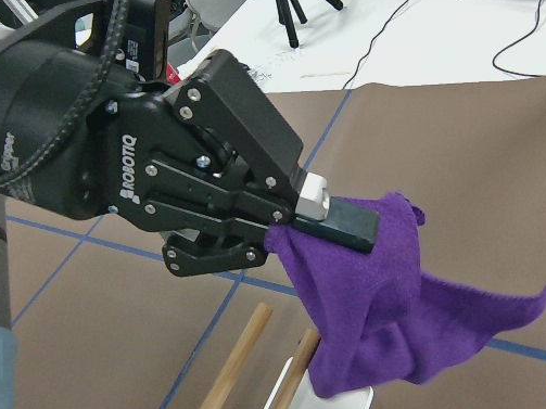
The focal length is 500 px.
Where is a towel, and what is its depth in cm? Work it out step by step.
Position in the image: (386, 307)
Opposite edges: (386, 194), (444, 370)
Size in the image = sqrt((444 - 386)^2 + (370 - 194)^2) = 185 px
True size: about 8.6 cm
Distance from the camera = focal length * true size / size in the image = 500 * 8.6 / 185 = 23.2 cm
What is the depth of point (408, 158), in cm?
71.7
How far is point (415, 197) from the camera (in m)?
0.66
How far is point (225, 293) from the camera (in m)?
0.69
